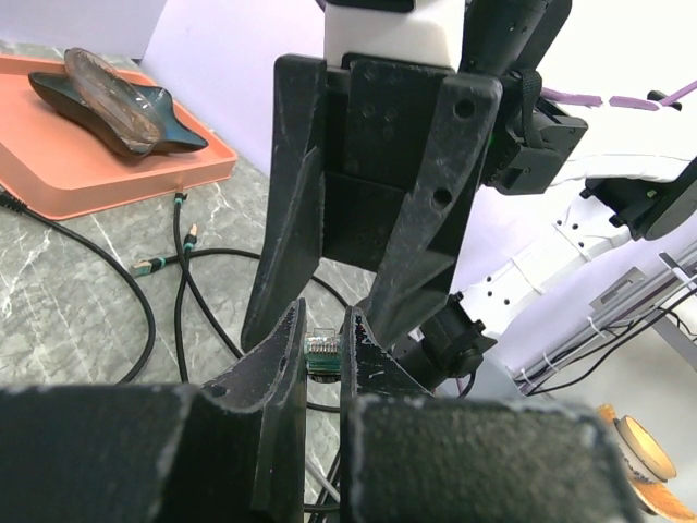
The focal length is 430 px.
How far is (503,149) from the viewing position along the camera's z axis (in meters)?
0.266

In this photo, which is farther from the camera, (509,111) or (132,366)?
(132,366)

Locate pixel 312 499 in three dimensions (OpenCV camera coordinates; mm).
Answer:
(-7, 46, 82)

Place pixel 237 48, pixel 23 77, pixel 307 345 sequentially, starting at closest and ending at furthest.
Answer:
pixel 307 345
pixel 23 77
pixel 237 48

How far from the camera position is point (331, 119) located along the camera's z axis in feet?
0.607

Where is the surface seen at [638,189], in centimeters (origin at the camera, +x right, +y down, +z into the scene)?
(29.6, -7.6, 42.8)

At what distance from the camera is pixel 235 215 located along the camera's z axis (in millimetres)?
650

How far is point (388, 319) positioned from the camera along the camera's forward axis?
166 millimetres

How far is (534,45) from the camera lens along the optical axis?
0.233m

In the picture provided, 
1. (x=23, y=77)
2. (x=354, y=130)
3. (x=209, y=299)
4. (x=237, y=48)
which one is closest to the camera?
(x=354, y=130)

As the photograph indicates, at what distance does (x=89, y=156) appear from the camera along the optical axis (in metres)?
0.511

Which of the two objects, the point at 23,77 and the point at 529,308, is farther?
the point at 529,308

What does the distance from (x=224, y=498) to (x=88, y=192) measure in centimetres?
49.3

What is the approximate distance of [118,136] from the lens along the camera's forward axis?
0.513 meters

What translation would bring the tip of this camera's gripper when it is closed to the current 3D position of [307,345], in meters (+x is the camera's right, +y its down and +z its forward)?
(-0.004, 0.003, -0.041)

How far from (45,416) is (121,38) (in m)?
0.950

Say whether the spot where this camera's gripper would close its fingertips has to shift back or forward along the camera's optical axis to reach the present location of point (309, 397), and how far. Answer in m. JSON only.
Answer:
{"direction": "back", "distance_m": 0.072}

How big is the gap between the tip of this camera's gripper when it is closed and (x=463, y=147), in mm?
78

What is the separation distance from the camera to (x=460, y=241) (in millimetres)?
187

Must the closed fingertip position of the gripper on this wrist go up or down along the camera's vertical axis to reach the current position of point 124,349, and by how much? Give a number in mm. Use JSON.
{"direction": "down", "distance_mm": 58}

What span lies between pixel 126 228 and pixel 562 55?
67.7cm

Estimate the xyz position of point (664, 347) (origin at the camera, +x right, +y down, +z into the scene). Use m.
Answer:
(0.616, 0.160, 0.817)

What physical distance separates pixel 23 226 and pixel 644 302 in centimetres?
89.8

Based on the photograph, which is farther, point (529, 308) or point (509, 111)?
point (529, 308)

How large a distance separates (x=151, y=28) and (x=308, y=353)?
0.943 metres

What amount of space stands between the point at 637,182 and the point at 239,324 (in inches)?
17.72

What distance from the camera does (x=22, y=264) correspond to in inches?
14.82
